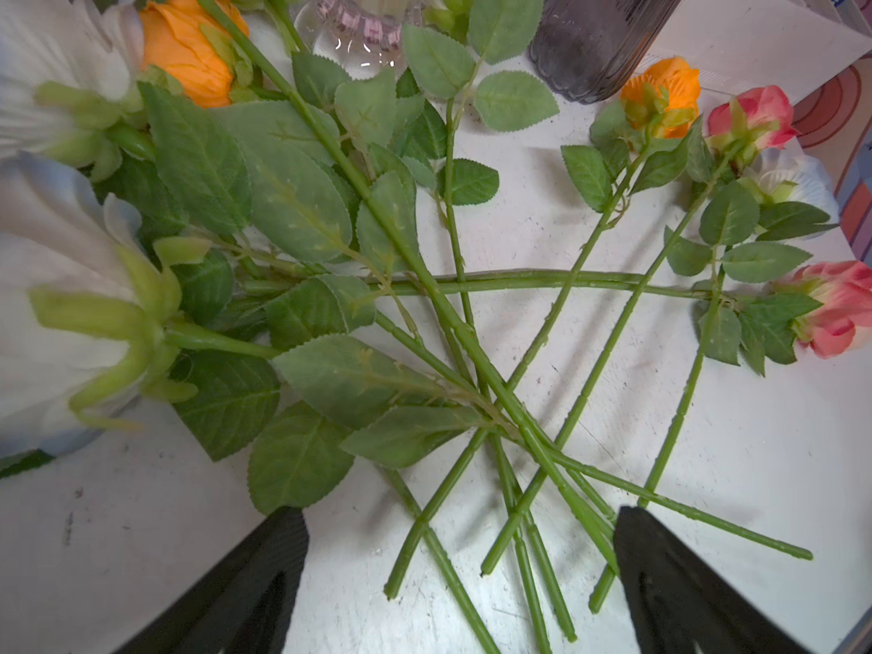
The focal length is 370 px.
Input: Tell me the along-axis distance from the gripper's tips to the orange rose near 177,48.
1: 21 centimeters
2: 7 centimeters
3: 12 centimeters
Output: 3
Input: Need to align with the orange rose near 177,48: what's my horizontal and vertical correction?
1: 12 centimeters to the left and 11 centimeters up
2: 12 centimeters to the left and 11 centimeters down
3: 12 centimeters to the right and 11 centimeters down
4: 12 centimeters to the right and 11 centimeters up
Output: 1
